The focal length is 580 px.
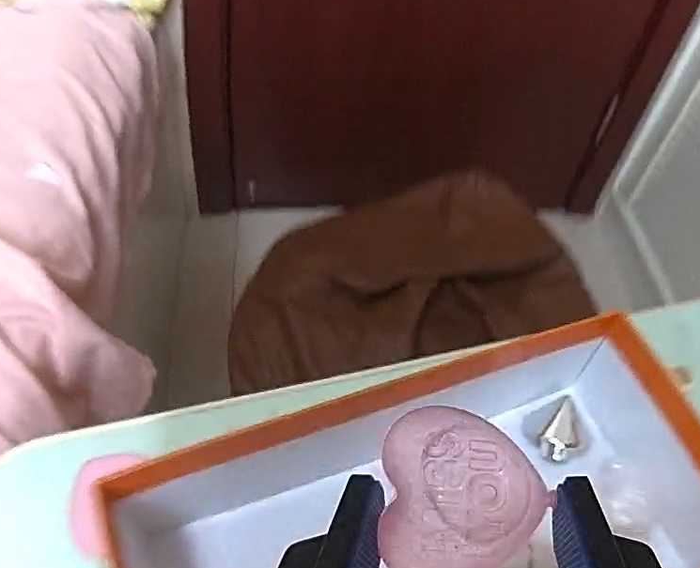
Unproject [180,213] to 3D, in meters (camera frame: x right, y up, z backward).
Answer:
(-0.310, 0.131, -1.021)

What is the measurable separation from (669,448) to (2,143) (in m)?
0.573

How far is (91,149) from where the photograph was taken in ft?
1.645

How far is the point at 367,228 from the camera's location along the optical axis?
0.799 meters

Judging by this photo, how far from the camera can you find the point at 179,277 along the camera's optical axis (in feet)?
3.222

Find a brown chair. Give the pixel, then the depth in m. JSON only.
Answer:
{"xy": [402, 292], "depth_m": 0.727}

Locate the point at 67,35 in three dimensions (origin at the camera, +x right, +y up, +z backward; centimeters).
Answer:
(-32.7, 28.1, -55.3)

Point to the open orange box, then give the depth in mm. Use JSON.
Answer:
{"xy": [377, 398], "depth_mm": 229}

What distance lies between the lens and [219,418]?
0.930 feet

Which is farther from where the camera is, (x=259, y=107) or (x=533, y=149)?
(x=533, y=149)

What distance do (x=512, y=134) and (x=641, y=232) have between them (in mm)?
314

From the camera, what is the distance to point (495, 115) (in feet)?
3.141

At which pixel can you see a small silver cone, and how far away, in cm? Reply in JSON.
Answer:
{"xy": [559, 433], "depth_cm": 26.4}

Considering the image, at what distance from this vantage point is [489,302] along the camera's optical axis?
0.736m

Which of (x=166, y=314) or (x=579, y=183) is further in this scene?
(x=579, y=183)

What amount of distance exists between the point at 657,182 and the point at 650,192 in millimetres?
30

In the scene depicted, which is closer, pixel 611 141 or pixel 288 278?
pixel 288 278

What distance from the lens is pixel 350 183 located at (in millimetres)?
1067

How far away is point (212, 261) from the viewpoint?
1.012 meters

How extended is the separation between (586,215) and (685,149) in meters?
0.309
